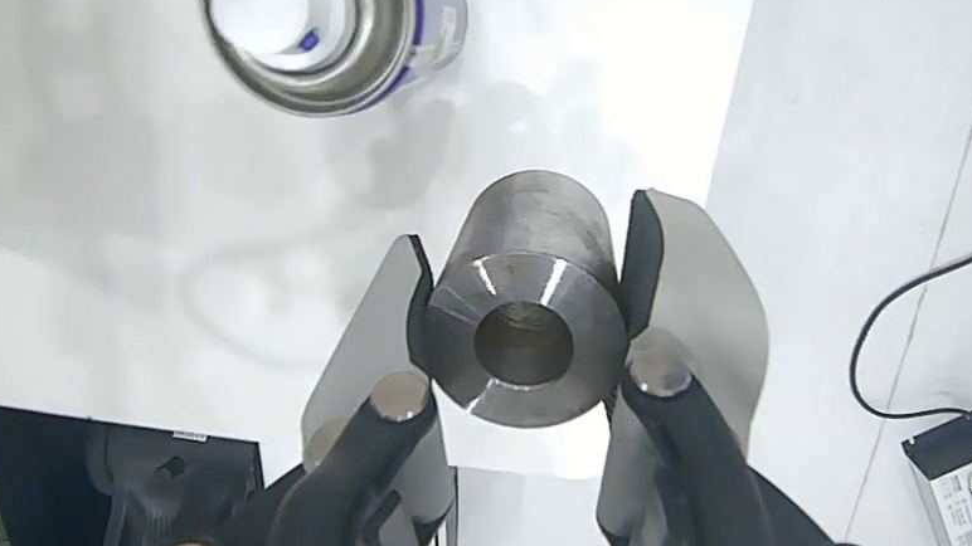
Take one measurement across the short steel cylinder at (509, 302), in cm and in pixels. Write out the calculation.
Physical size ≈ 3.3 cm
Edges: (428, 315), (617, 286)
Apparent size = √((617 − 428)² + (315 − 286)²) = 191 px
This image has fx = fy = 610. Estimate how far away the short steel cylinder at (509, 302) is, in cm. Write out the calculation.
Depth = focal length × physical size ÷ apparent size = 610 × 3.3 ÷ 191 = 10.5 cm
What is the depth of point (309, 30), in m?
0.107
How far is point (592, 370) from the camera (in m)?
0.106
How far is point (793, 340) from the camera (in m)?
0.820
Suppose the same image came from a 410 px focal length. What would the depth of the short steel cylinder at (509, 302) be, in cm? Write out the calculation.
Depth = focal length × physical size ÷ apparent size = 410 × 3.3 ÷ 191 = 7.1 cm
